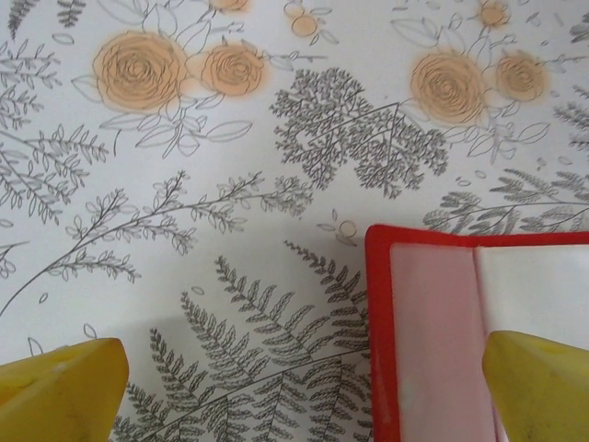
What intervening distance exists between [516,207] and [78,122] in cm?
20.3

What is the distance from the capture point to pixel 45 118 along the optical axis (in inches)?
5.93

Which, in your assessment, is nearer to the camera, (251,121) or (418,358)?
(418,358)

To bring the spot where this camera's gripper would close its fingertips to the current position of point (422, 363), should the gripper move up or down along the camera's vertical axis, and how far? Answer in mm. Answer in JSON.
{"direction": "down", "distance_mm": 21}

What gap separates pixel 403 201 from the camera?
0.537 ft

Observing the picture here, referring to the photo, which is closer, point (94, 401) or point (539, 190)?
point (94, 401)

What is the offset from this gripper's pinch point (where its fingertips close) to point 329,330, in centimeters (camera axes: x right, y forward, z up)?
(1.2, 5.5, -1.1)

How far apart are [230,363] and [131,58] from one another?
14.0 centimetres

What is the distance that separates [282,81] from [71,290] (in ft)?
0.415

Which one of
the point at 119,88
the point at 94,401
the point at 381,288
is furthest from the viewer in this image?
the point at 119,88

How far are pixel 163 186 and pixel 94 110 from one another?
4.6 cm

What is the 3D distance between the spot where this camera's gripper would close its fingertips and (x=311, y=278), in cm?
5.9

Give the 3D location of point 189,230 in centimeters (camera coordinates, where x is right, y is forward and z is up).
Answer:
(-4.5, 14.9, -0.4)

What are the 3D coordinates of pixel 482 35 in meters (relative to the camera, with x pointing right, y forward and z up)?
(0.098, 0.188, 0.098)

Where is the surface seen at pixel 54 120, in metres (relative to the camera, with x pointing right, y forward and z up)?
(-0.103, 0.151, 0.043)

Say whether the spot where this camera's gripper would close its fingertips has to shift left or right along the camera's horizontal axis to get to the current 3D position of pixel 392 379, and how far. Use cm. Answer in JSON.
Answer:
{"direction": "right", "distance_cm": 3.4}

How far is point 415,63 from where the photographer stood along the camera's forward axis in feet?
0.587

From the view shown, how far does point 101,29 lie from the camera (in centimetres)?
16.1

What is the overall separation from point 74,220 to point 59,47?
3.12 inches

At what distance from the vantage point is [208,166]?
0.510 ft

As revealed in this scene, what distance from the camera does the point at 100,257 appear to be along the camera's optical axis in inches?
5.62

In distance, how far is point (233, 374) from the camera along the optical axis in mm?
140

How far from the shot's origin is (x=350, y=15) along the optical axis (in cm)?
18.0

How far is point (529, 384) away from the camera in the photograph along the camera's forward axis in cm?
7.6

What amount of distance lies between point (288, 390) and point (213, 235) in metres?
0.070

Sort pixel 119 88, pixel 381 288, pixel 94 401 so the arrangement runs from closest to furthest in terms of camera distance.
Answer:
pixel 94 401, pixel 381 288, pixel 119 88

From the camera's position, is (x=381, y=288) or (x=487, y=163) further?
(x=487, y=163)
